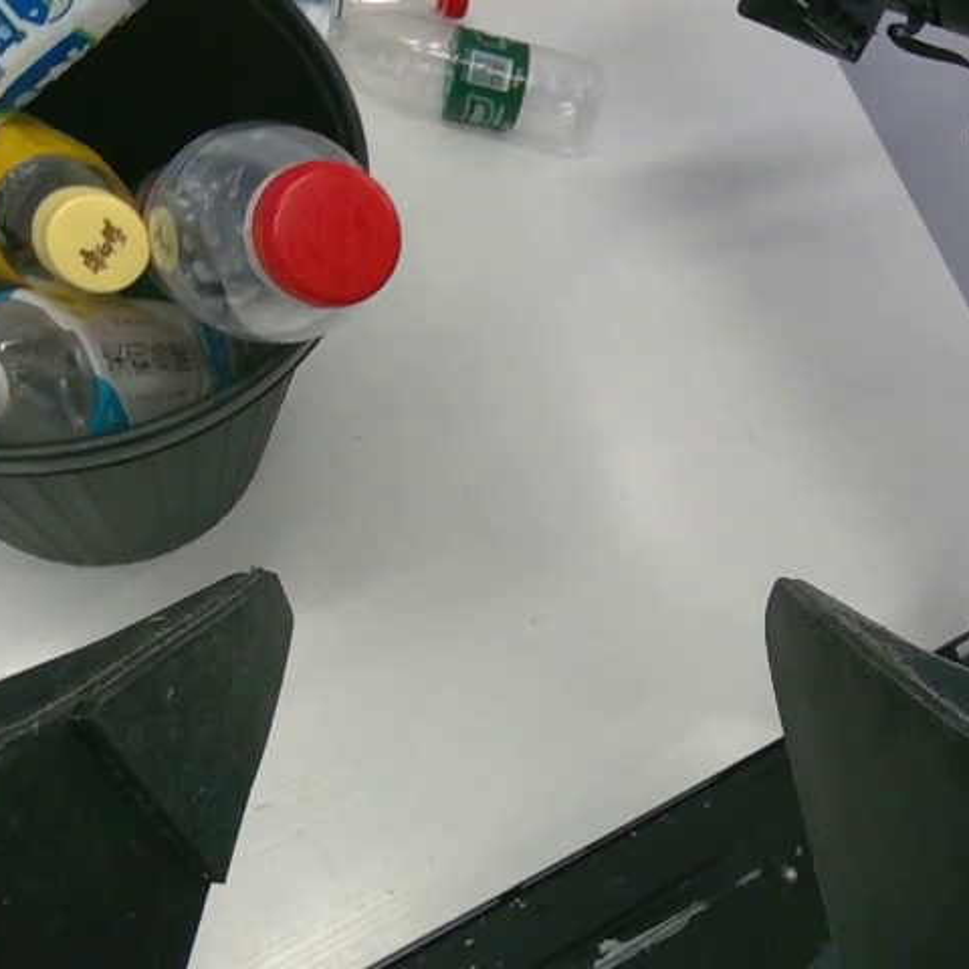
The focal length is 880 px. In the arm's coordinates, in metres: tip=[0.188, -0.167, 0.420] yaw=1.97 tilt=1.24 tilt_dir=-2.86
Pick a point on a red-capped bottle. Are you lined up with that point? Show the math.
Red-capped bottle: pixel (273, 235)
Spot straight below the gripper: (313, 737)
Offset right in the picture ≈ -0.048 m
Offset up in the picture ≈ 0.079 m
Picture right, in the arm's axes = (cos(yaw), sin(yaw)) = (cos(1.97), sin(1.97)) = (-0.389, 0.921)
Picture up, in the arm's axes = (-sin(yaw), cos(yaw)) = (-0.921, -0.389)
Move = offset right · picture right + offset up · picture up = -0.048 · (-0.389, 0.921) + 0.079 · (-0.921, -0.389) = (-0.054, -0.075) m
New position = tip + move = (0.188, -0.167) + (-0.054, -0.075) = (0.134, -0.242) m
Length of the move = √((-0.054)² + (-0.075)²) = 0.092 m
Lined up (within 0.02 m)? 0.092 ≥ 0.02, so no
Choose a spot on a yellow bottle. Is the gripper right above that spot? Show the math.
Yellow bottle: pixel (33, 198)
Spot straight below the gripper: (313, 737)
Offset right in the picture ≈ -0.123 m
Offset up in the picture ≈ 0.141 m
Picture right, in the arm's axes = (cos(yaw), sin(yaw)) = (cos(1.97), sin(1.97)) = (-0.389, 0.921)
Picture up, in the arm's axes = (-sin(yaw), cos(yaw)) = (-0.921, -0.389)
Move = offset right · picture right + offset up · picture up = -0.123 · (-0.389, 0.921) + 0.141 · (-0.921, -0.389) = (-0.082, -0.168) m
New position = tip + move = (0.188, -0.167) + (-0.082, -0.168) = (0.106, -0.335) m
Length of the move = √((-0.082)² + (-0.168)²) = 0.187 m
Lined up (within 0.02 m)? 0.187 ≥ 0.02, so no
